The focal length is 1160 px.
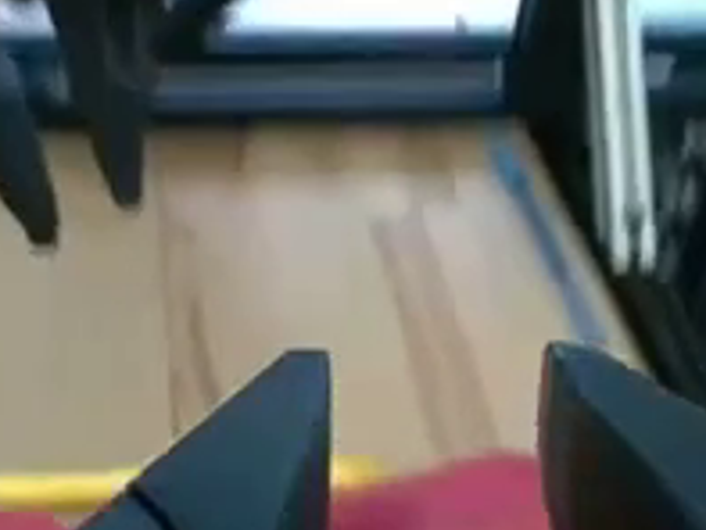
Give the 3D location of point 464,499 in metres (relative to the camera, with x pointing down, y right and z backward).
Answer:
(0.076, 0.035, -0.385)

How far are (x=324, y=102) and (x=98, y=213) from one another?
129 millimetres

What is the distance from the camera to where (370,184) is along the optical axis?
0.557m

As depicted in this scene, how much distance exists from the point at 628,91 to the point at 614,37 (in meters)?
0.025

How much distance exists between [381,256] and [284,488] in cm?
44.2

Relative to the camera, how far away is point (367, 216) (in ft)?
1.766

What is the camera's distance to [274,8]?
0.624m

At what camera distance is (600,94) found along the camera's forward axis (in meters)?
0.531

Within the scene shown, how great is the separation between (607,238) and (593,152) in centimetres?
5.1

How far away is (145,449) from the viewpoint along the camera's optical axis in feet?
1.384

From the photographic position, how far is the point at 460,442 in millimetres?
437

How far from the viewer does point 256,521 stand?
0.236ft

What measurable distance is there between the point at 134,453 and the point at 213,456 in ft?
1.149

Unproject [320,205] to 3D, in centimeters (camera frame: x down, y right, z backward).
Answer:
(-2.8, -1.6, -54.2)

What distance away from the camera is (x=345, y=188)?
553 millimetres

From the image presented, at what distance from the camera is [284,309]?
48.6cm

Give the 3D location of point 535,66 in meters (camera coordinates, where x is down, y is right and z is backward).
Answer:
(-0.098, 0.089, -0.572)
